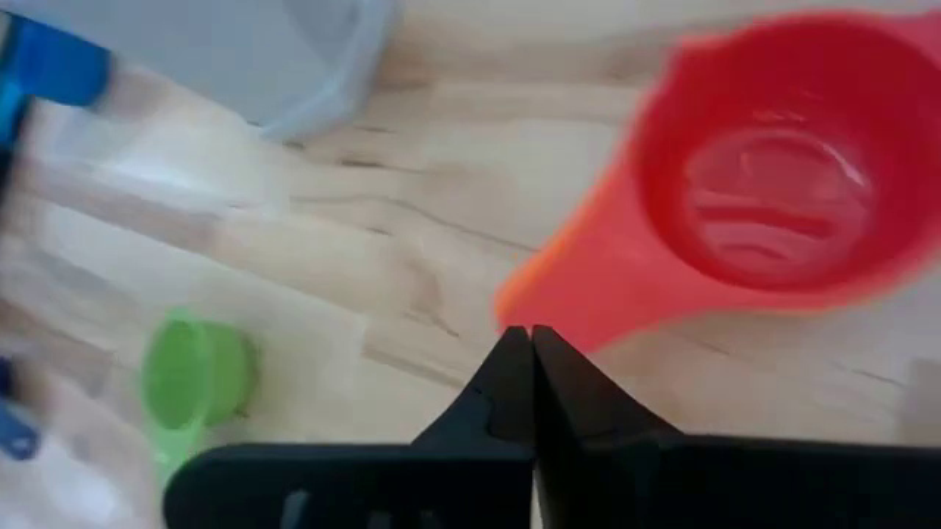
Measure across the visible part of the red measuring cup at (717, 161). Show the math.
Physical size ≈ 7.5 cm
Opposite edges: (695, 41), (745, 307)
Size in pixels = sqrt((745 - 695)^2 + (307 - 41)^2) = 271 px
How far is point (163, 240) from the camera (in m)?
0.35
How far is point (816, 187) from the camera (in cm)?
15.8
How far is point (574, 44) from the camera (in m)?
0.23
